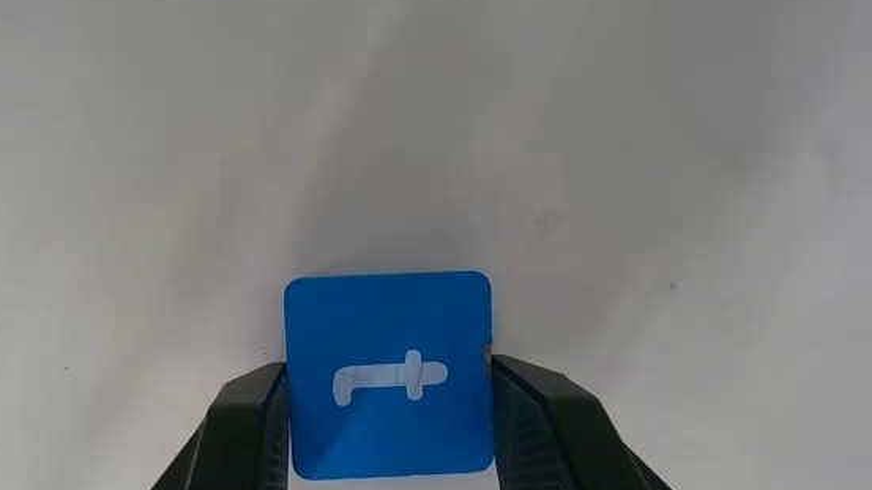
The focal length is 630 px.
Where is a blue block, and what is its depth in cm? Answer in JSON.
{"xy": [387, 348], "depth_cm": 9.6}
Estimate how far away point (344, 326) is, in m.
0.096
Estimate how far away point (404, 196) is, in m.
0.108
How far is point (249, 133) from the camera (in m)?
0.105
